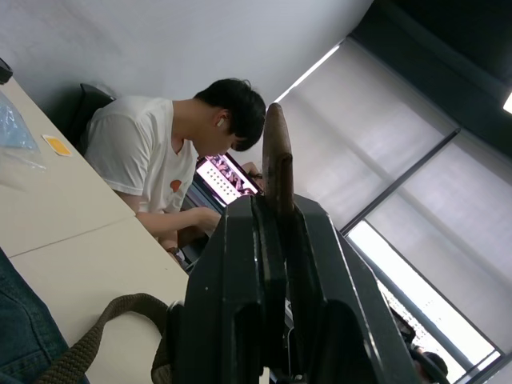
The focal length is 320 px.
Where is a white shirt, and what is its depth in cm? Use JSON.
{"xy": [130, 152], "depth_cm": 76.1}
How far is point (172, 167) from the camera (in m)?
0.961
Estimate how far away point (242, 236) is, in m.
0.067
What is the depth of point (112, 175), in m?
0.750
